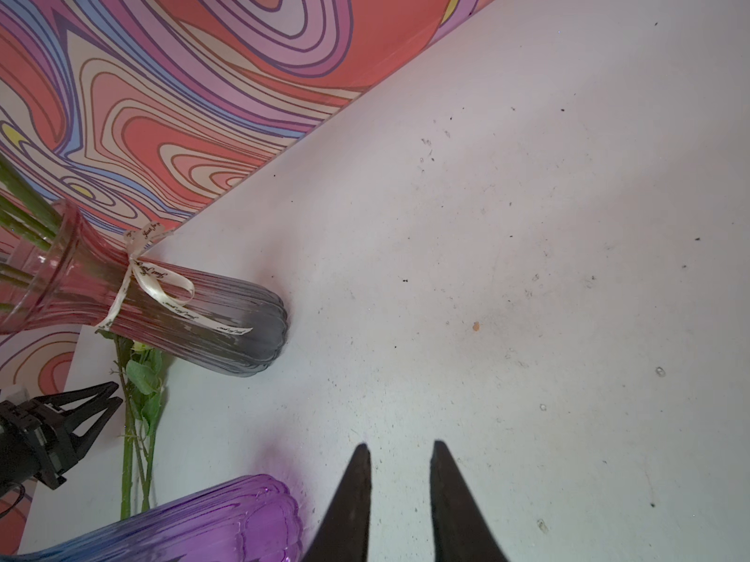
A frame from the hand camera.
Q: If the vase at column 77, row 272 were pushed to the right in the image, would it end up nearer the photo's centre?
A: yes
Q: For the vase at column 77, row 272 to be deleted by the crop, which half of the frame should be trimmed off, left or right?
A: left
